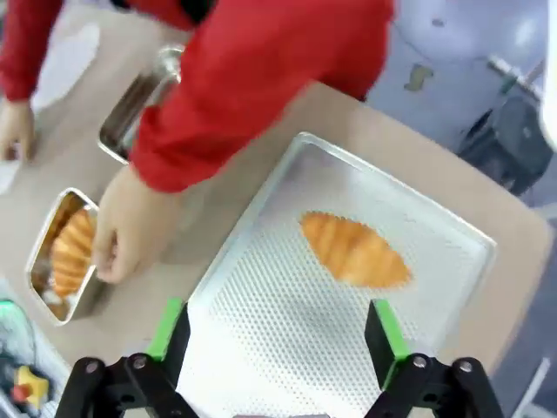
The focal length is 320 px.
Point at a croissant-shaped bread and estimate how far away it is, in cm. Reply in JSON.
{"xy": [352, 251], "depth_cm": 33.3}
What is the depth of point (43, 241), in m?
0.392
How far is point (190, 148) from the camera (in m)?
0.246
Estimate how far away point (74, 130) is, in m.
0.486
